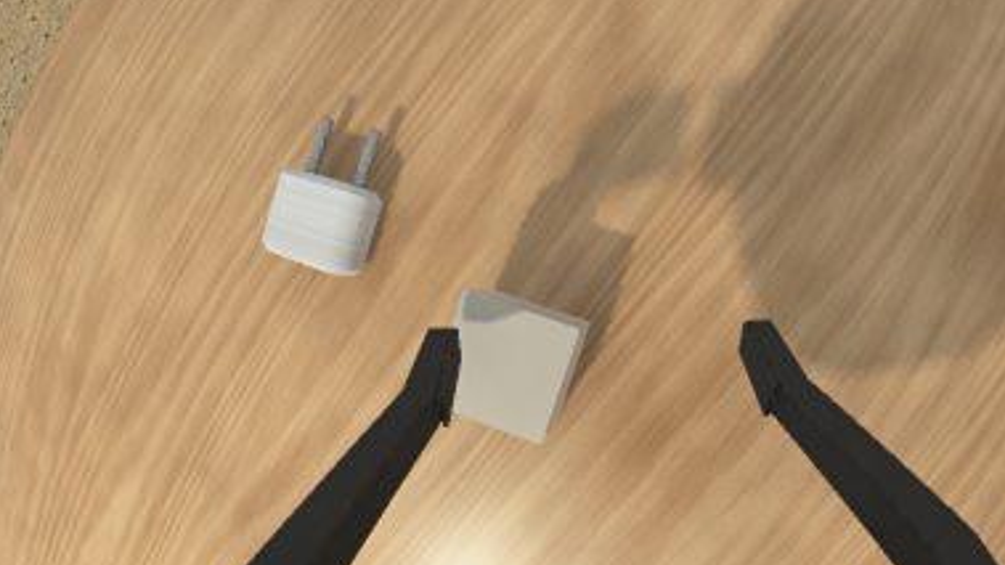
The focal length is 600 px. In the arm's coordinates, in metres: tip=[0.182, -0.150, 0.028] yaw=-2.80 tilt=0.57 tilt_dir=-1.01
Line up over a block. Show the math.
Block: pixel (515, 362)
Going straight down, the gripper lands at: (611, 329)
Error right in the image ≈ -0.023 m
Error up in the image ≈ -0.007 m
Image right, in the arm's axes = (cos(yaw), sin(yaw)) = (cos(-2.80), sin(-2.80)) = (-0.942, -0.335)
Image up, in the arm's axes = (-sin(yaw), cos(yaw)) = (0.335, -0.942)
Move = error right * image right + error up * image up = -0.023 * (-0.942, -0.335) + (-0.007) * (0.335, -0.942) = (0.019, 0.014) m
New position = tip + move = (0.182, -0.150) + (0.019, 0.014) = (0.201, -0.136) m
Length of the move = sqrt(0.019^2 + 0.014^2) = 0.024 m
Already lined up (within 0.02 m)? 0.024 >= 0.02, so no
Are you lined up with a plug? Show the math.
Plug: pixel (324, 213)
Going straight down, the gripper lands at: (611, 329)
Error right in the image ≈ -0.083 m
Error up in the image ≈ 0.036 m
Image right, in the arm's axes = (cos(yaw), sin(yaw)) = (cos(-2.80), sin(-2.80)) = (-0.942, -0.335)
Image up, in the arm's axes = (-sin(yaw), cos(yaw)) = (0.335, -0.942)
Move = error right * image right + error up * image up = -0.083 * (-0.942, -0.335) + 0.036 * (0.335, -0.942) = (0.090, -0.006) m
New position = tip + move = (0.182, -0.150) + (0.090, -0.006) = (0.272, -0.156) m
Length of the move = sqrt(0.090^2 + (-0.006)^2) = 0.090 m
Lined up (within 0.02 m)? 0.090 >= 0.02, so no
